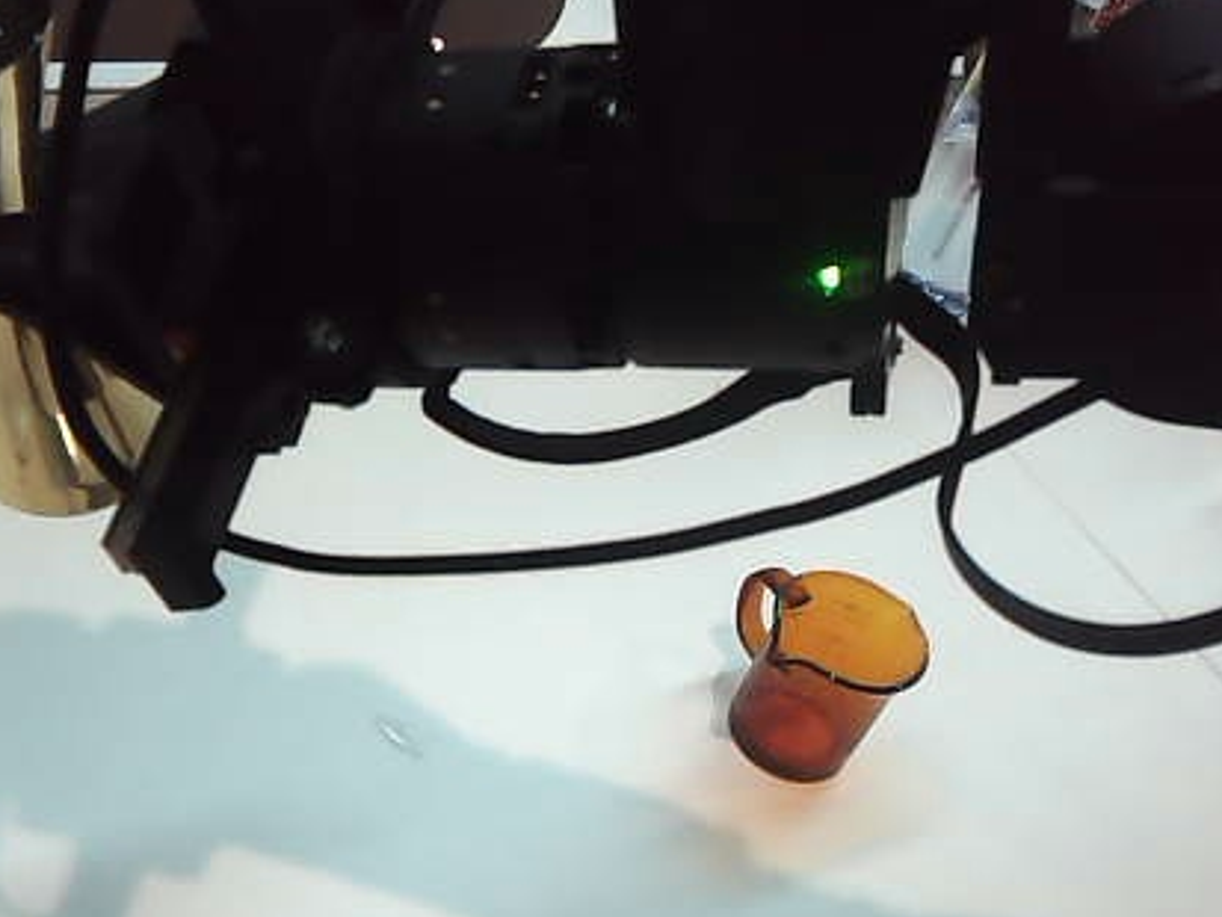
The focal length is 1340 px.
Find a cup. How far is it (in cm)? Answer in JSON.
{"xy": [838, 646], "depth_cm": 49.1}
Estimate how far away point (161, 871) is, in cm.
42.9
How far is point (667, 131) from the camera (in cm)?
21.9
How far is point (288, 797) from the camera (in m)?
0.457
